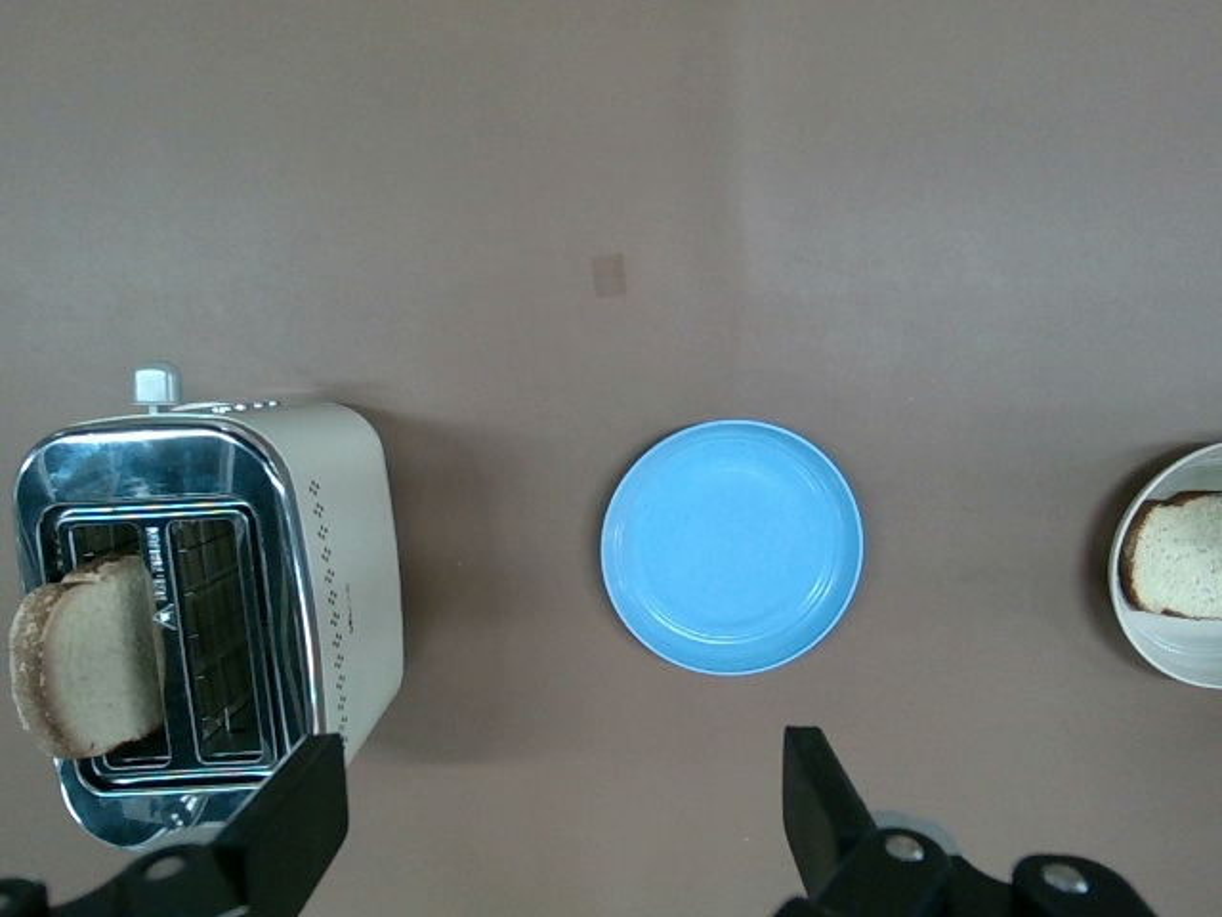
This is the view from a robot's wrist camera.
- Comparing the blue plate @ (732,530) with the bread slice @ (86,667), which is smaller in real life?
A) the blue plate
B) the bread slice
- B)
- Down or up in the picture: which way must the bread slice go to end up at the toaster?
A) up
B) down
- A)
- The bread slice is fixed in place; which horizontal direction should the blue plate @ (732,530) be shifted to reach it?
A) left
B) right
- A)
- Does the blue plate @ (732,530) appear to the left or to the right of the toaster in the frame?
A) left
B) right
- B)
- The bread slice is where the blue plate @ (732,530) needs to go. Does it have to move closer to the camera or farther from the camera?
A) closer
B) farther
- A)
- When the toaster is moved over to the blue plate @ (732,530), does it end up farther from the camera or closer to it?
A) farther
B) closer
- A)
